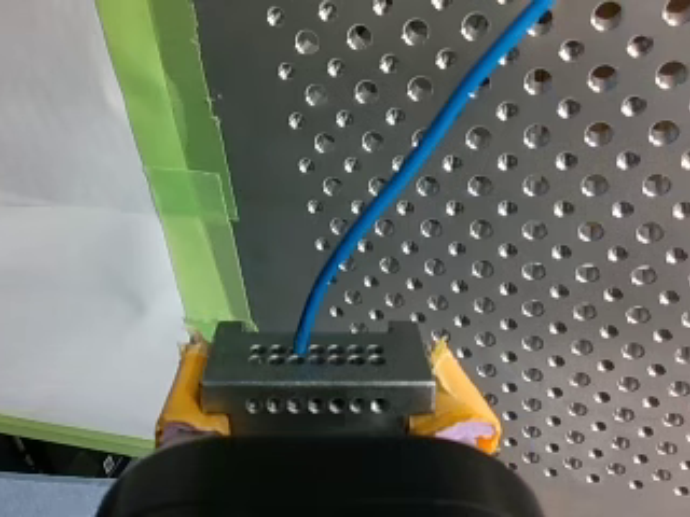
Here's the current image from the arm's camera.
**Question:** Tell me the distance between the camera and the spot at pixel [175, 276]. Round it. Answer in a sentence.
**Answer:** In camera coordinates, the spot at pixel [175, 276] has a depth of 13 inches.

**Question:** Could you work out the distance between the spot at pixel [328, 238] and the spot at pixel [70, 388]? Round it. Answer in a sentence.
**Answer:** The Euclidean distance from the spot at pixel [328, 238] to the spot at pixel [70, 388] measures 10 inches.

**Question:** Report the depth value at the spot at pixel [529, 274]. Round it. Answer in a sentence.
**Answer:** The spot at pixel [529, 274] is at a depth of 11 inches.

**Question:** From where this photo was taken, how far away is the spot at pixel [397, 210]? Round it. Answer in a sentence.
**Answer:** The range from the camera to the spot at pixel [397, 210] is 11 inches.

**Question:** closer one? the spot at pixel [285, 106] / the spot at pixel [70, 388]
Answer in a sentence.
**Answer:** Of the spot at pixel [285, 106] and the spot at pixel [70, 388], the shallower in depth is the spot at pixel [285, 106].

**Question:** Are the camera and the spot at pixel [328, 238] less than 23 inches apart?
**Answer:** yep

